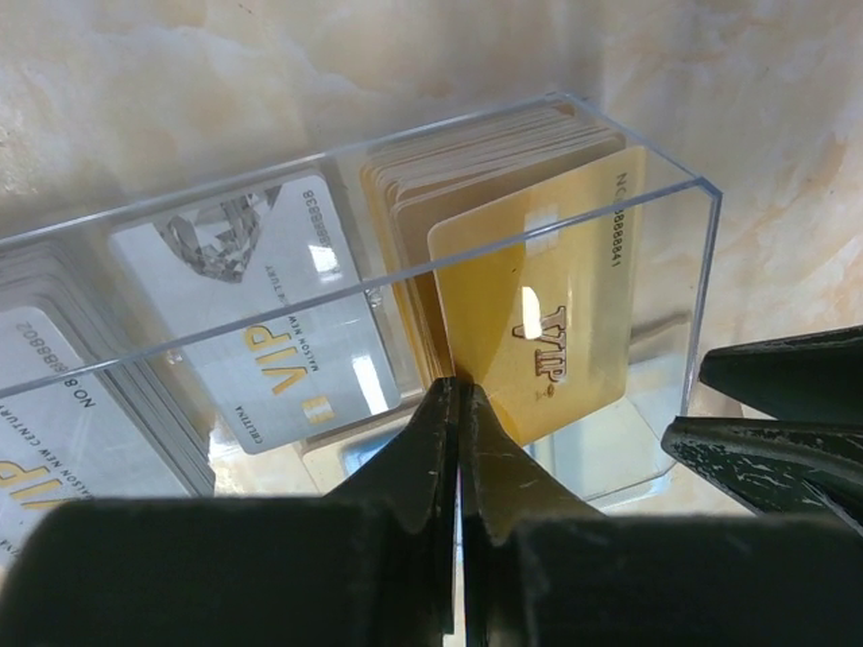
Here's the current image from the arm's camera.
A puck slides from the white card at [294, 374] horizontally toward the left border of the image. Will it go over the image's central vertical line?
no
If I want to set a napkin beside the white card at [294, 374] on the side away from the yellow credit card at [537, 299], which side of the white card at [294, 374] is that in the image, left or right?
left
